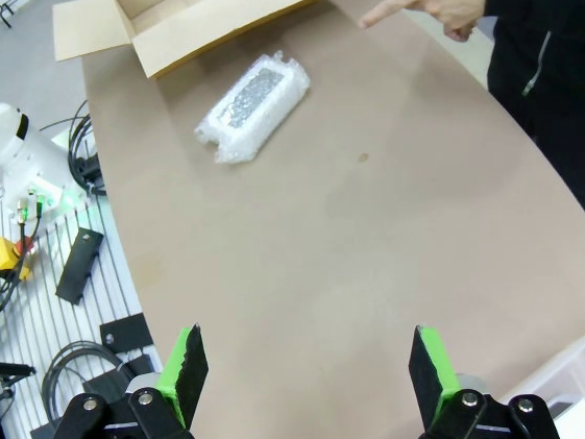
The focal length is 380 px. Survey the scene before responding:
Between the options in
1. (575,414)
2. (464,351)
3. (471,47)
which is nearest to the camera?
(575,414)

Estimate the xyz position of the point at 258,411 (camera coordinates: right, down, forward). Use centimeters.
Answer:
(-4.0, 22.1, 39.9)

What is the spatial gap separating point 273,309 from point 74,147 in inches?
23.14

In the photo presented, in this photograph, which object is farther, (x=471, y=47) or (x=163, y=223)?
(x=471, y=47)

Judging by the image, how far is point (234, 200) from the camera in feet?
1.635

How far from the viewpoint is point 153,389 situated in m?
0.100

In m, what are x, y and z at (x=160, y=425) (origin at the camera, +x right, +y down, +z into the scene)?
(-0.035, 0.054, 0.086)

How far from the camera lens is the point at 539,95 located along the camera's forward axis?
47.6 centimetres

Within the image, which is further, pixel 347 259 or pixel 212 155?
pixel 212 155

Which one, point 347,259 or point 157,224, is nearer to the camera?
point 347,259

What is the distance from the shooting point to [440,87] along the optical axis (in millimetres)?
517

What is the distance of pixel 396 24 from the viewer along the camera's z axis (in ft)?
1.888

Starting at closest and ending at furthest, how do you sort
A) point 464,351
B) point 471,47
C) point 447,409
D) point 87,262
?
point 447,409 < point 464,351 < point 87,262 < point 471,47

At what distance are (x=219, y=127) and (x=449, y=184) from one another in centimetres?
31.0

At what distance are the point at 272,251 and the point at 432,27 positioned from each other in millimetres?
1571

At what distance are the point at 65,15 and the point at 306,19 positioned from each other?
447 millimetres

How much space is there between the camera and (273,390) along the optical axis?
40.6 cm

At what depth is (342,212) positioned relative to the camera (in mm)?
471

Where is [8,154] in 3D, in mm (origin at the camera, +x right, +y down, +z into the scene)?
(-524, -123, 556)

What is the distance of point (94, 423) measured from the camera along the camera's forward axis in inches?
3.29

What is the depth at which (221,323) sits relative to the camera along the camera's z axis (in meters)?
0.442

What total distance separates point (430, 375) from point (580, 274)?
0.440 meters

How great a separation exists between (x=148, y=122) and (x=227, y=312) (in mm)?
337
